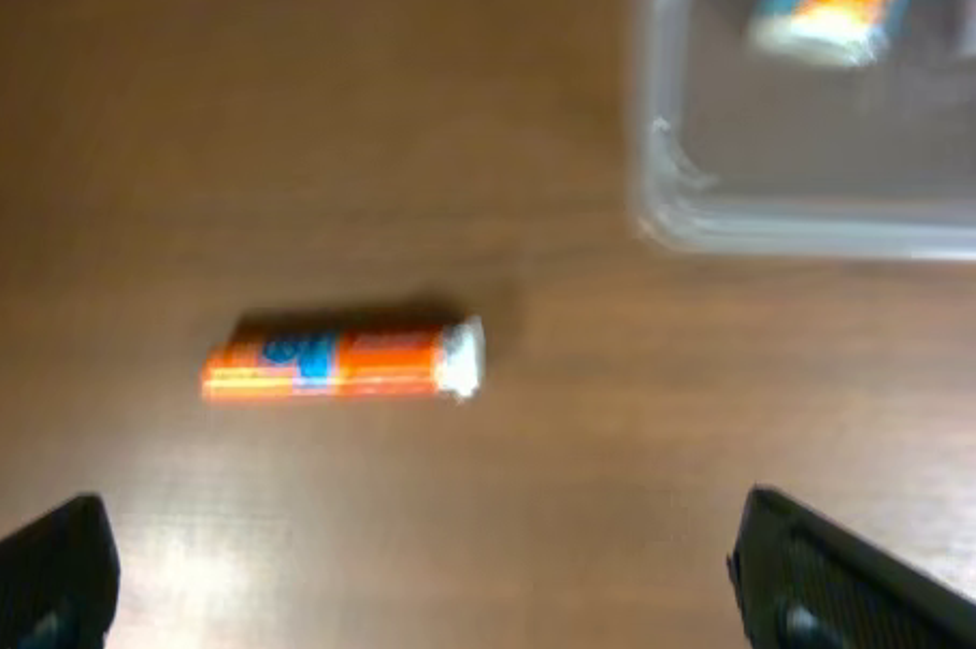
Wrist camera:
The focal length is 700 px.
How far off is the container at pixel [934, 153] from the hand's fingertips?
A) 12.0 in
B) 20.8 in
A
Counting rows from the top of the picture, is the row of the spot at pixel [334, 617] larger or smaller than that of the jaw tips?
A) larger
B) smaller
A
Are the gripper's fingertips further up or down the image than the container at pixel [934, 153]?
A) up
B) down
B
